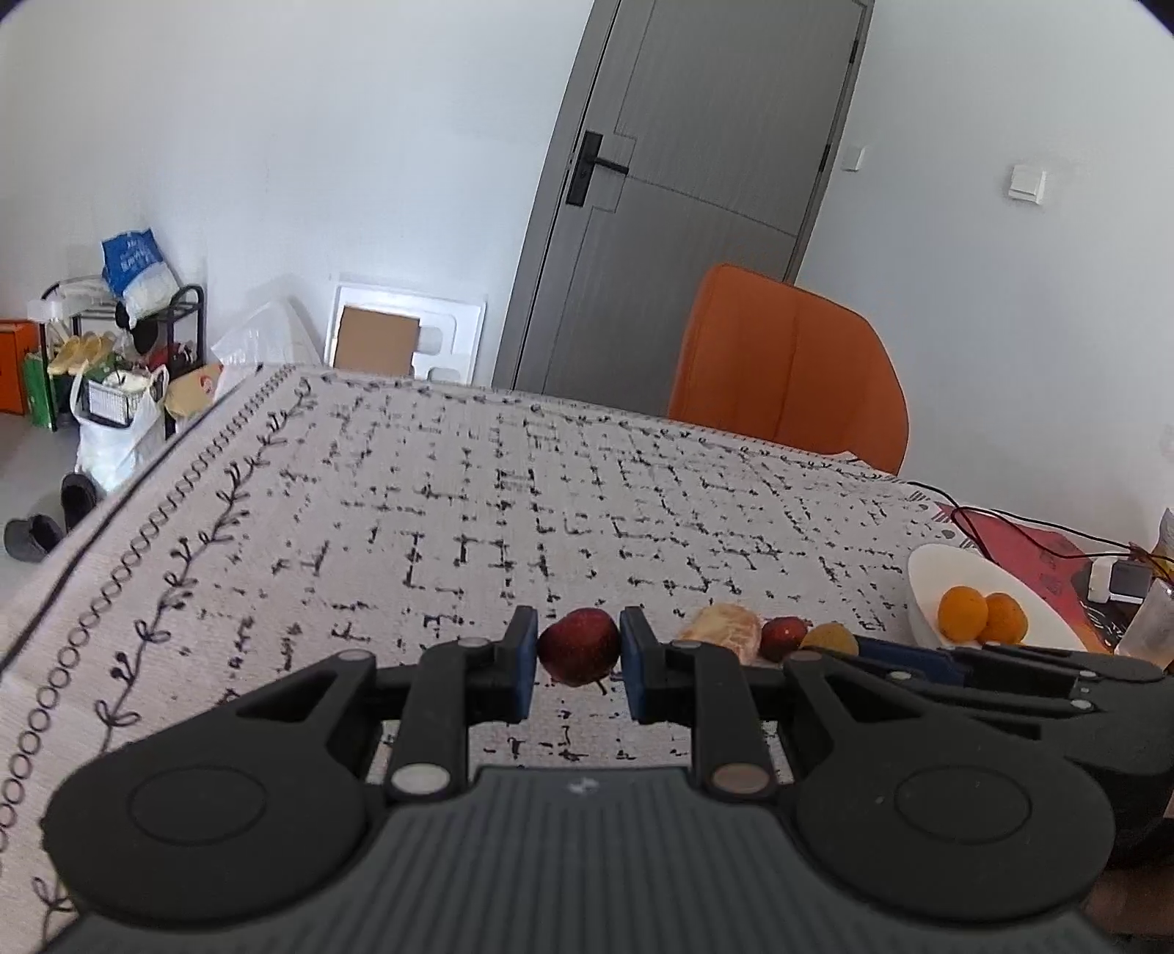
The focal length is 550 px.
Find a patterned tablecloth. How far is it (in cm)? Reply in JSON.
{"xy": [513, 500], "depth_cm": 32.4}
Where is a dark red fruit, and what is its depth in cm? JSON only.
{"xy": [578, 637], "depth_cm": 12.9}
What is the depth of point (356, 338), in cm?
149.2
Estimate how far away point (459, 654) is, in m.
0.096
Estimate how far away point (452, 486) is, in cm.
31.9
